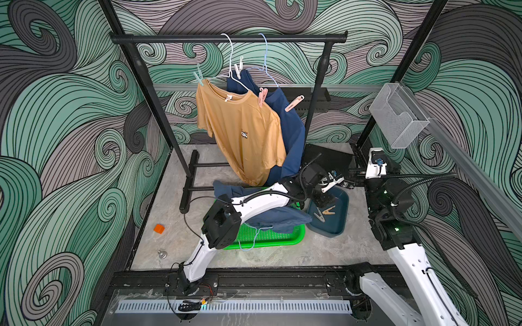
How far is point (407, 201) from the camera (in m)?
0.451
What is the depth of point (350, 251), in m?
0.832
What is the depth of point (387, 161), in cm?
63.3
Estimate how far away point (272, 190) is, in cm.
59.3
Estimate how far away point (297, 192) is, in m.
0.613
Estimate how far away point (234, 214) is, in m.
0.533
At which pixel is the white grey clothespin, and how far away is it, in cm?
(320, 216), 91.8 cm
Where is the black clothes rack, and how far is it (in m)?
(188, 188), 0.988 m
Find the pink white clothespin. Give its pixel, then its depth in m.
(291, 105), 0.597 m
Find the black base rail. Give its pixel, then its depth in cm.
(259, 284), 76.2 cm
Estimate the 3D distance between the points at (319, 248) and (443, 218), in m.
0.465
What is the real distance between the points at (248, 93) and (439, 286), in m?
0.671
